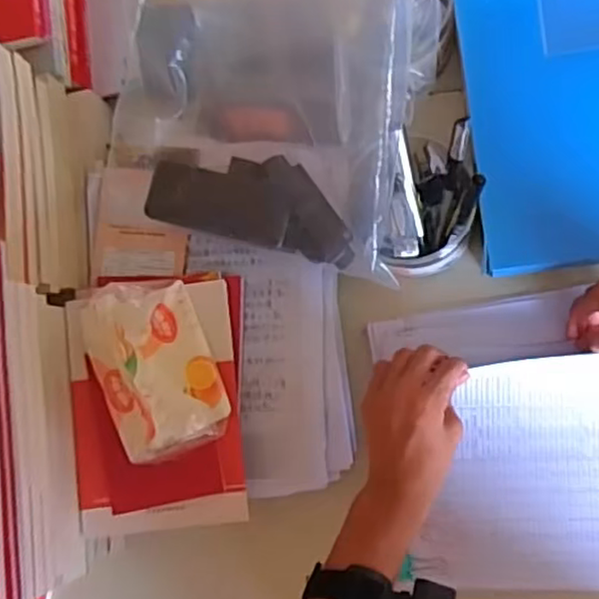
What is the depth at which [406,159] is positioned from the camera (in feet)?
1.84

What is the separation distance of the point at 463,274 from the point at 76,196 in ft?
1.24

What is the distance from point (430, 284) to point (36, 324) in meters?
0.34

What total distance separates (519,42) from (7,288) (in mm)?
466

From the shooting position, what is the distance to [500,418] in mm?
574

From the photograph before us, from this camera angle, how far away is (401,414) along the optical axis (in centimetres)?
50.3

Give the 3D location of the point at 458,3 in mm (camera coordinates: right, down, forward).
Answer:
(146, -264, 574)

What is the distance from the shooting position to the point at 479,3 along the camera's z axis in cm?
56.9

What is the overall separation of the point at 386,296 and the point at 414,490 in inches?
7.90

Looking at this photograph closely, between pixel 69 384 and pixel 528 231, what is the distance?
426 millimetres

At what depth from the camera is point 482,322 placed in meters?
0.62

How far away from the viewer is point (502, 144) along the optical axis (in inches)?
21.94

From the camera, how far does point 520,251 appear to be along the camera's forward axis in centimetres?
54.5

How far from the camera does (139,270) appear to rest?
661 millimetres

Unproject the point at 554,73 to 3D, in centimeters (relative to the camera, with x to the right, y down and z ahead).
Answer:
(22.7, -19.9, 55.2)

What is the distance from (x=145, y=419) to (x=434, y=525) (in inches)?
10.59

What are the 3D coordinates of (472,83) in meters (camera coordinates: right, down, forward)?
(0.156, -0.191, 0.565)

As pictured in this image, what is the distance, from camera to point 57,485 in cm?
57.1
